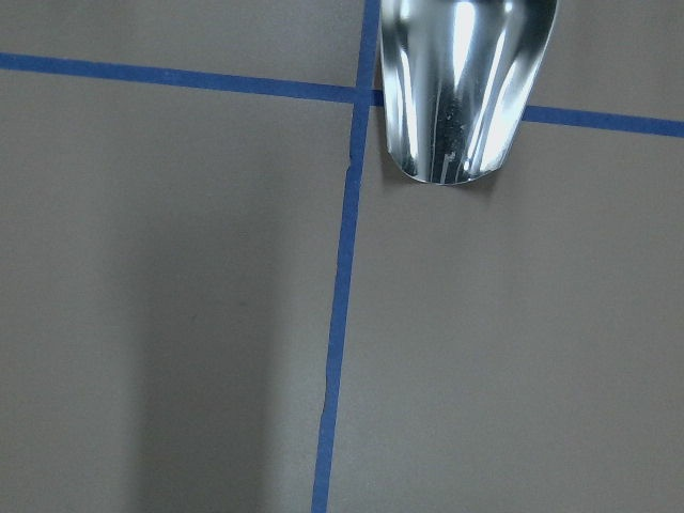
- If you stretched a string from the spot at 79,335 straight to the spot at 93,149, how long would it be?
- About 11.9 centimetres
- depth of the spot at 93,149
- About 31.2 centimetres
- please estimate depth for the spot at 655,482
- About 32.3 centimetres
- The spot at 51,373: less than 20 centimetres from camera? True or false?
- False
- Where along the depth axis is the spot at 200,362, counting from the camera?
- About 31.9 centimetres
